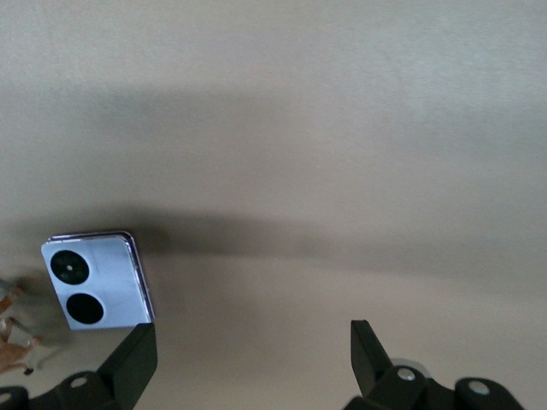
- So is the phone at (x=94, y=268) left of the fingers, or right of them?
- left
- Is the gripper going to be short of the phone at (x=94, y=268) even after moving 50mm in the direction it points? Yes or no?
- yes
